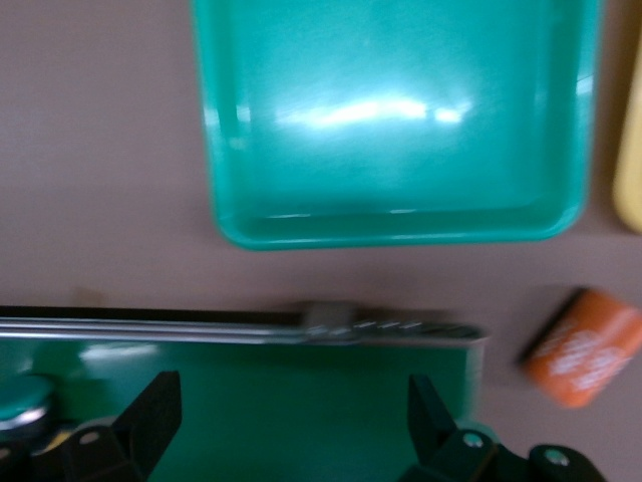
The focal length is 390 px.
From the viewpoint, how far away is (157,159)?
0.968 feet

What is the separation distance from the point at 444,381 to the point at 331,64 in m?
0.224

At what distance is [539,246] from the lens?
0.941 ft

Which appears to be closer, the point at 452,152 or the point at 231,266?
the point at 452,152

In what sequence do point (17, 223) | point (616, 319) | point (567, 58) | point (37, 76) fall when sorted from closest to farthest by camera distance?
point (567, 58)
point (616, 319)
point (37, 76)
point (17, 223)

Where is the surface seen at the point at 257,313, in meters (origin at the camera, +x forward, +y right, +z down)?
(0.315, -0.054, 0.058)

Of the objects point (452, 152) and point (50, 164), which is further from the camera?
point (50, 164)

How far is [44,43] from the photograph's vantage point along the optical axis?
0.929ft

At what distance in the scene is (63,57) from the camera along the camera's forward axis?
0.933ft

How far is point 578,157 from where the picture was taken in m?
0.250

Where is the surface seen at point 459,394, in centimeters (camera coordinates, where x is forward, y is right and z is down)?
(24.2, 8.5, 9.5)

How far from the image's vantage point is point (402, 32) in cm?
26.3

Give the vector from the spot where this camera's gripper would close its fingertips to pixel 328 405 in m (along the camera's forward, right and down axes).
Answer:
(0.085, 0.014, 0.045)

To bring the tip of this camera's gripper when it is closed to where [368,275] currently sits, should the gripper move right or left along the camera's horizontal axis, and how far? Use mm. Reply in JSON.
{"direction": "right", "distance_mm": 46}

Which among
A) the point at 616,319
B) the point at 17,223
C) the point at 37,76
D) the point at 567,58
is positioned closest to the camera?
the point at 567,58

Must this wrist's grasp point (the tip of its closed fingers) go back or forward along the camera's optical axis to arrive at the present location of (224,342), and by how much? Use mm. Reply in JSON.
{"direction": "forward", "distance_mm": 81}

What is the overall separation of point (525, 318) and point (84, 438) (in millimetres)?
296

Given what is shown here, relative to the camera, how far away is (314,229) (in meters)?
0.282

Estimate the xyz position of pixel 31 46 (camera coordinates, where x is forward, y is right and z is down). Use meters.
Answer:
(0.284, -0.216, -0.145)

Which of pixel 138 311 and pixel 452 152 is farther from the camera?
pixel 138 311

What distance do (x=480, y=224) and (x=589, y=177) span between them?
8.5 cm

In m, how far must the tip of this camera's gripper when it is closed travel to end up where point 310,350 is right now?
0.078

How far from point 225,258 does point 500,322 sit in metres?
0.222

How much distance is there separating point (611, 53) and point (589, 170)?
0.076 meters

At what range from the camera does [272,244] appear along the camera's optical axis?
0.277 m

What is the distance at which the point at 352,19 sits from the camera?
0.263 m

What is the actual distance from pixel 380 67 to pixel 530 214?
5.80 inches
